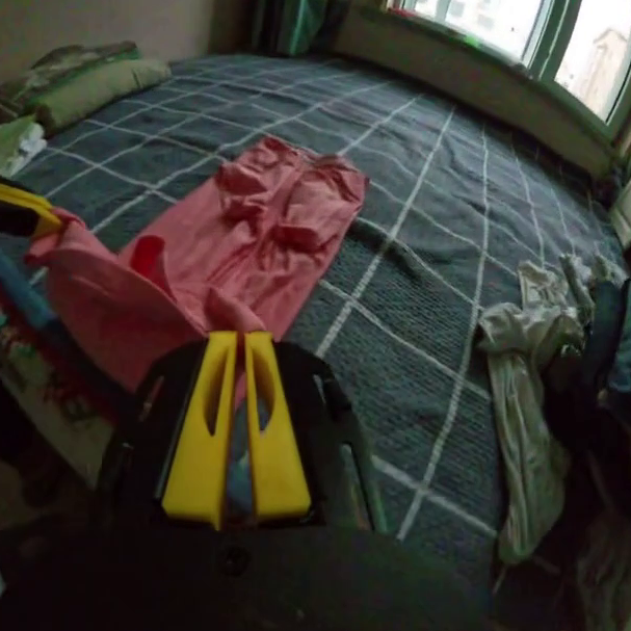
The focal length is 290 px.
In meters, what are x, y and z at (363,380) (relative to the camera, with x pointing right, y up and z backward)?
(0.060, -0.078, -0.353)

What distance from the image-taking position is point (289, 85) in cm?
94.0

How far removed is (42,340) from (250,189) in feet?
1.292

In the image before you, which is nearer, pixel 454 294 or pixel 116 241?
pixel 116 241

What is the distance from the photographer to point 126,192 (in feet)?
1.371

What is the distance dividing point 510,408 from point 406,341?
191 mm

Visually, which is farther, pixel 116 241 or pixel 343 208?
pixel 343 208

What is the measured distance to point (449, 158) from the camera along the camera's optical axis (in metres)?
0.851

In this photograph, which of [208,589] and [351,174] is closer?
[208,589]

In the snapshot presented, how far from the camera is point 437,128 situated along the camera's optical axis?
3.323ft

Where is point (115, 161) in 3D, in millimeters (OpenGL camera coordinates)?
(-398, 338, -470)

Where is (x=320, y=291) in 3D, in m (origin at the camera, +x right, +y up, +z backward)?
(0.008, 0.033, -0.404)

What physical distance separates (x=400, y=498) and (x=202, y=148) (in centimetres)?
70.9

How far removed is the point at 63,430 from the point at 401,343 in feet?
1.439

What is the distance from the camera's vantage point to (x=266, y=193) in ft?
1.521

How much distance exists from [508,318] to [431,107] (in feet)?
4.367

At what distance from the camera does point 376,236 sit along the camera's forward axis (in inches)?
19.17

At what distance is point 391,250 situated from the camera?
48.4cm

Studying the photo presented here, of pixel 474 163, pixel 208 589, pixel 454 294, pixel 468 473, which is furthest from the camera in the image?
pixel 474 163

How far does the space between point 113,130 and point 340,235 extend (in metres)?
0.660

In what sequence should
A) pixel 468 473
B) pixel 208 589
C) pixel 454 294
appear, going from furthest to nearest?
pixel 454 294, pixel 468 473, pixel 208 589

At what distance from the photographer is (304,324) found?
14.58 inches

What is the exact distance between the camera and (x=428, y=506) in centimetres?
29.9
